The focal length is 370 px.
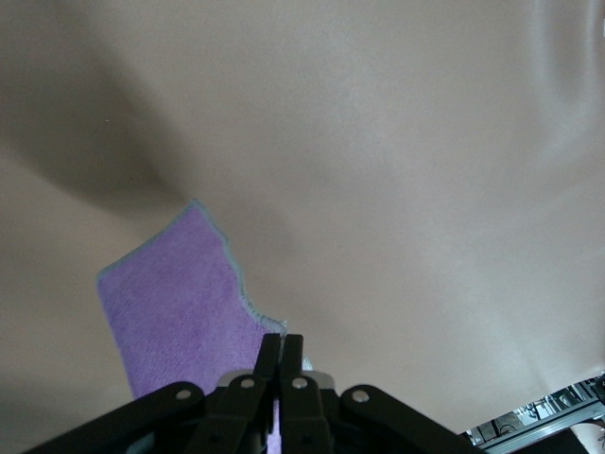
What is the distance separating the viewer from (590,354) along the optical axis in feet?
3.107

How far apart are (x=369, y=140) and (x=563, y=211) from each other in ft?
1.170

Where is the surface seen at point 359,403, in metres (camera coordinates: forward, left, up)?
(0.108, -0.016, -0.051)

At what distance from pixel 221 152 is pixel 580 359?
1.093 m

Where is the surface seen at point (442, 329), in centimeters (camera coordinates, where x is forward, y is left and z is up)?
(68.4, -25.8, -18.5)

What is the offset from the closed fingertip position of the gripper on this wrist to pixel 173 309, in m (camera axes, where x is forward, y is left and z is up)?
(0.080, 0.078, 0.010)

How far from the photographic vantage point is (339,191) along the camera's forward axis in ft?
1.395

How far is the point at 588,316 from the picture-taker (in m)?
0.797

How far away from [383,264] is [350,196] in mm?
138

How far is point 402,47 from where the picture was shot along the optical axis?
335 millimetres

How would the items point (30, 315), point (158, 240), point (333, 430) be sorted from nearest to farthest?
point (333, 430), point (158, 240), point (30, 315)

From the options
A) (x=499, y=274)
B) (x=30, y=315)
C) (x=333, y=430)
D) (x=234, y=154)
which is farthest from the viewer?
(x=499, y=274)

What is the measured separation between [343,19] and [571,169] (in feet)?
1.253

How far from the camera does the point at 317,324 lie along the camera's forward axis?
0.579m

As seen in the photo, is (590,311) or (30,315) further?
(590,311)

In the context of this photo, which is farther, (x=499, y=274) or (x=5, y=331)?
(x=499, y=274)

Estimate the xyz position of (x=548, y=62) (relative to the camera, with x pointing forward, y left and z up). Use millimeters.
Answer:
(377, -252, 174)

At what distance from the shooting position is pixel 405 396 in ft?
2.773

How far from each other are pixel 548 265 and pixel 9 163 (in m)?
0.757

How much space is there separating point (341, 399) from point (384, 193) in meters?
0.351

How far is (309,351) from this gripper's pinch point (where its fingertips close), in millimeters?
478

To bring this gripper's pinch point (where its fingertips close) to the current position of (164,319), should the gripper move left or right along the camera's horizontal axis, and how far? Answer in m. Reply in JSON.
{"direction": "left", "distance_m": 0.082}

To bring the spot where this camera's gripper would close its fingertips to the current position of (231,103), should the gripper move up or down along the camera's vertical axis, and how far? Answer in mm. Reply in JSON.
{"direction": "up", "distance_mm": 178}

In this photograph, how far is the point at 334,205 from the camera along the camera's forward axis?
43.6 centimetres

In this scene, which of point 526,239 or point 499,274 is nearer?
point 526,239

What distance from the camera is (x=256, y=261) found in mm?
466

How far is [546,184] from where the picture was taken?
49.4 cm
